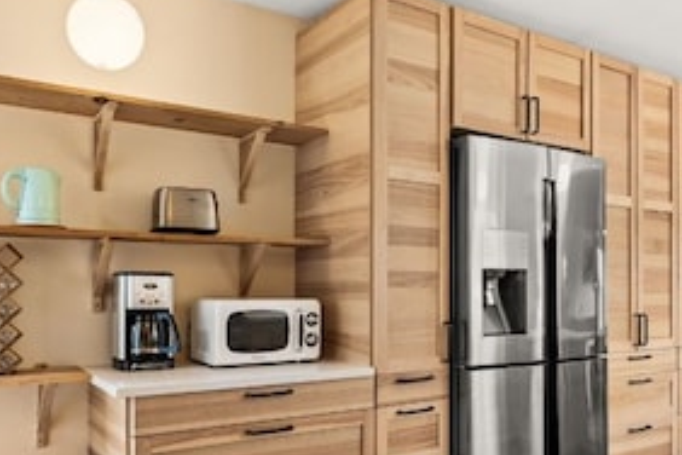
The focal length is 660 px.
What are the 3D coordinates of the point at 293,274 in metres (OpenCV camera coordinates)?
(-0.22, 0.24, 3.10)

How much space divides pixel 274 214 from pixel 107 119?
90 cm

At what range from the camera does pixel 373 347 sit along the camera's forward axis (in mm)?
2590

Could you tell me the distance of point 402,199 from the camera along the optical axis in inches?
108

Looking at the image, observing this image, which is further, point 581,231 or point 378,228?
point 581,231

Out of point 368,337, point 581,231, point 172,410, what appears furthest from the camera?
point 581,231

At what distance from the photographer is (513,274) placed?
2.93 metres

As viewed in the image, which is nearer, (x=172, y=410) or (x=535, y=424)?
(x=172, y=410)

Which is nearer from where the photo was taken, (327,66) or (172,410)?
(172,410)

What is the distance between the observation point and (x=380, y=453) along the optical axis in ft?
8.34

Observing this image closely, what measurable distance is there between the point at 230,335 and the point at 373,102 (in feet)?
3.54

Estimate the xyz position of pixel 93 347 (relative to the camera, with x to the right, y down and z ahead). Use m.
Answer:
(-0.99, 0.49, 2.59)

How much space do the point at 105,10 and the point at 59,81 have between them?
1.21ft

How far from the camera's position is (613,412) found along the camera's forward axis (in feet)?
10.9

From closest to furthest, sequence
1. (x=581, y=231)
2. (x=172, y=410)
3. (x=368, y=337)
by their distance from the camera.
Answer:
(x=172, y=410), (x=368, y=337), (x=581, y=231)

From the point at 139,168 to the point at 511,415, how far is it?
1.90 m

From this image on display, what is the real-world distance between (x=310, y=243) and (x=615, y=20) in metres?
1.91

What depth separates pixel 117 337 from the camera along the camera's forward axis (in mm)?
2483

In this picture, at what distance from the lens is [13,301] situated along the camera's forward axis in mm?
2457

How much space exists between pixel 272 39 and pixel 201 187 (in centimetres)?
80

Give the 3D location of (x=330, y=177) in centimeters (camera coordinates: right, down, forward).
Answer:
(-5, -20, 291)

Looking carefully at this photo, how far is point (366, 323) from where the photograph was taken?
2.62m

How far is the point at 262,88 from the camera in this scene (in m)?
3.13
